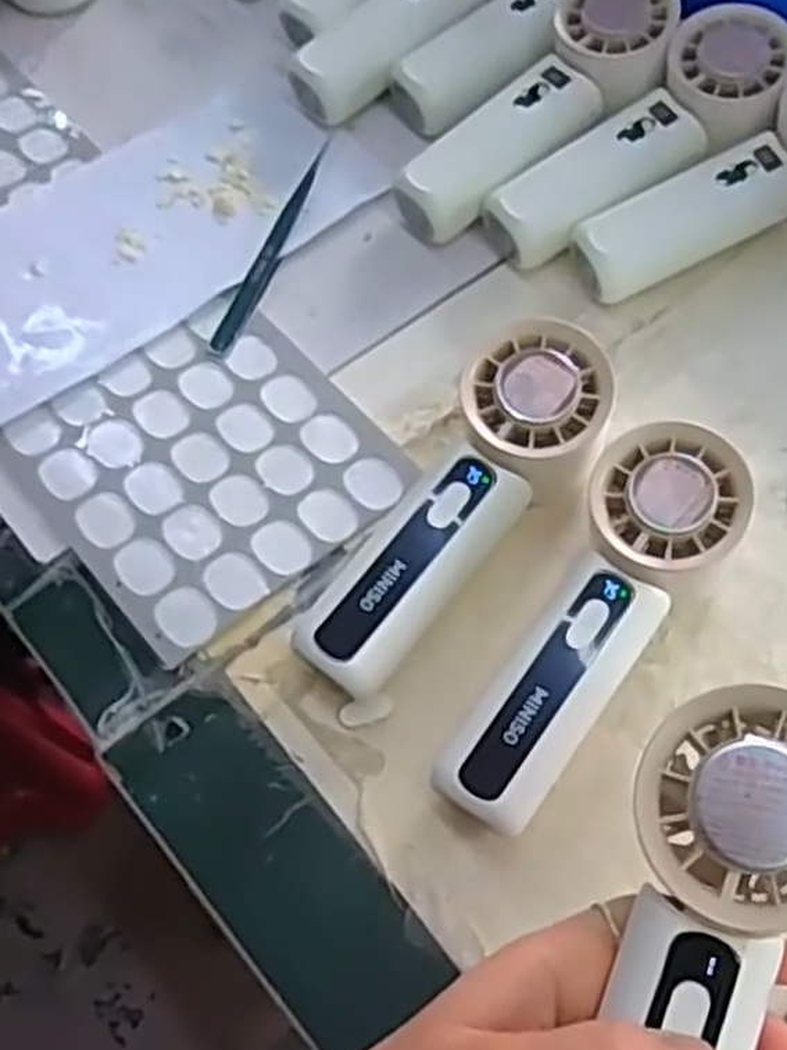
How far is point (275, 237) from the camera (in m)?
0.473
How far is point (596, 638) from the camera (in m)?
0.347
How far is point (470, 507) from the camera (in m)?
0.367
